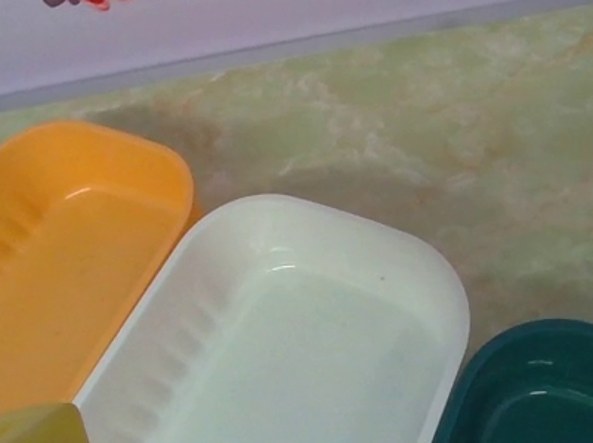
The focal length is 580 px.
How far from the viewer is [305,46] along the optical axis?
1.604 ft

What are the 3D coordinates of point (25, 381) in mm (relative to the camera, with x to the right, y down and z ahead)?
(-166, 99, 379)

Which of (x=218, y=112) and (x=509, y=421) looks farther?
(x=218, y=112)

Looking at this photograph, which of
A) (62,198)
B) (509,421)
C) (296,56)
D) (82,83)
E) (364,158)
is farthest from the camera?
(82,83)

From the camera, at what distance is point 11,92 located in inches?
22.00

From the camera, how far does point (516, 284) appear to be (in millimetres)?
332

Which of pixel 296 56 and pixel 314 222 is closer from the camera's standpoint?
pixel 314 222

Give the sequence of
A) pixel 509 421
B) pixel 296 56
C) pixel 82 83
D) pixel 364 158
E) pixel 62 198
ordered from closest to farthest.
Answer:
pixel 509 421
pixel 364 158
pixel 62 198
pixel 296 56
pixel 82 83

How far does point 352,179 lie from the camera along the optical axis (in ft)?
1.310

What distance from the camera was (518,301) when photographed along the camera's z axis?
326 mm

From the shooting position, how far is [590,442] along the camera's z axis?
0.909 feet

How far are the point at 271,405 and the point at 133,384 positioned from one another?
0.245ft

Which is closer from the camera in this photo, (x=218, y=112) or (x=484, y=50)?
(x=484, y=50)

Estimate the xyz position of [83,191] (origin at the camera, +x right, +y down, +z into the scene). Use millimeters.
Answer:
(-155, -23, 441)

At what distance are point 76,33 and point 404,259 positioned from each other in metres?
0.365

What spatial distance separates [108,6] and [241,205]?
258mm

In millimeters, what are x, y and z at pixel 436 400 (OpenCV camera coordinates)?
(61, 78, 249)

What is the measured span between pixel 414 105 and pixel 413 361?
0.636 feet

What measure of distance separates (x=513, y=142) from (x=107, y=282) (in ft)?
0.955

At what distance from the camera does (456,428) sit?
24.9 centimetres

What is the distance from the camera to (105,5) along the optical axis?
0.482 m

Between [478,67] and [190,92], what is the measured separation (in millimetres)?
233

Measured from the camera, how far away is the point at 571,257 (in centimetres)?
33.1
